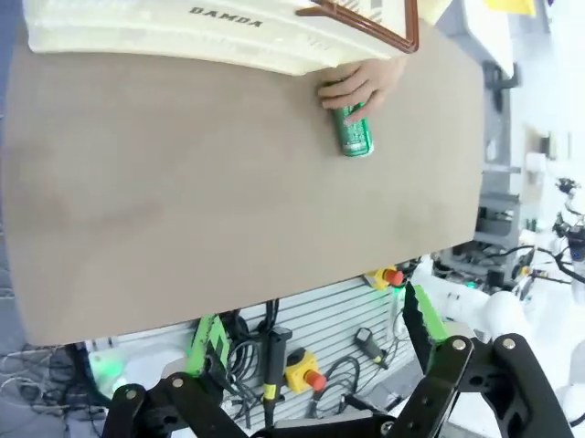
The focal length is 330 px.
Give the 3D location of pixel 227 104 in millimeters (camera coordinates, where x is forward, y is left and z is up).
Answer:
(401, 93, 168)

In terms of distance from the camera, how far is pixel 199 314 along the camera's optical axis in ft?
1.42

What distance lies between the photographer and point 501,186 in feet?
12.73

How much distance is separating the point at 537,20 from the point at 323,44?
5.14m

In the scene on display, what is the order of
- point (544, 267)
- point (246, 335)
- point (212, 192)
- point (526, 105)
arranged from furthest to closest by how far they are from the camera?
point (526, 105), point (544, 267), point (246, 335), point (212, 192)

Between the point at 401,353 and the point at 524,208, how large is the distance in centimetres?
193.7

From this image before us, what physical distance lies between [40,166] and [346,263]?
0.52 metres

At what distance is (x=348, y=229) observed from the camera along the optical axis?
1.966 ft

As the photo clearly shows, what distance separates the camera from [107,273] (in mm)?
342

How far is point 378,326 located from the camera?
3.244 feet

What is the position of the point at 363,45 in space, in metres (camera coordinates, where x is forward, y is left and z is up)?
(0.303, -0.068, 0.197)

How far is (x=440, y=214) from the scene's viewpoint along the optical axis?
2.750 ft

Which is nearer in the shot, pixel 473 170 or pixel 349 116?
pixel 349 116

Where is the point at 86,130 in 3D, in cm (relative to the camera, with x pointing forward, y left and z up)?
(29.7, 23.2, 11.3)

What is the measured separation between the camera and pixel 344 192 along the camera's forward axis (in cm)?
57.3

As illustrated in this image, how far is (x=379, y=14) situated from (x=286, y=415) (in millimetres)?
892

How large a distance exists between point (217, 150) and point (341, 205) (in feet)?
0.83

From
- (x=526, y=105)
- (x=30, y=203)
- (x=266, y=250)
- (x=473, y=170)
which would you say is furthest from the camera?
(x=526, y=105)

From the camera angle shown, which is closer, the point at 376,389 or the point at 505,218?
the point at 376,389

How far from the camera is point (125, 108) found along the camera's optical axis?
0.32 meters

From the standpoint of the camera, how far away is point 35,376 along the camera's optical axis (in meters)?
0.95

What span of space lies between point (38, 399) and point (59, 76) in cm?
140.3

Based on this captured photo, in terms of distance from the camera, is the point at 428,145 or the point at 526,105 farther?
the point at 526,105
